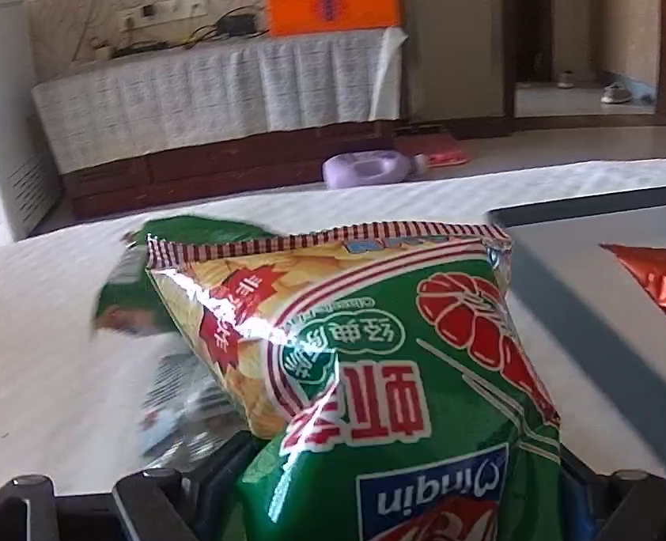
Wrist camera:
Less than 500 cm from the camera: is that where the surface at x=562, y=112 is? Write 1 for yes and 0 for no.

1

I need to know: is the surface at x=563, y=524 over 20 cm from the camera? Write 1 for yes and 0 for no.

0

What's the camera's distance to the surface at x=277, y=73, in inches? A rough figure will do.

Roughly 71 in.

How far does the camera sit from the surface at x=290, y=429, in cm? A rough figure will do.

I'd estimate 10 cm.

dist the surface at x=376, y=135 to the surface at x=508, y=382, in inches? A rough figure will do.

Roughly 75 in.

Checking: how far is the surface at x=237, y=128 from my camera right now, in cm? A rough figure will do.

Depth: 189 cm.

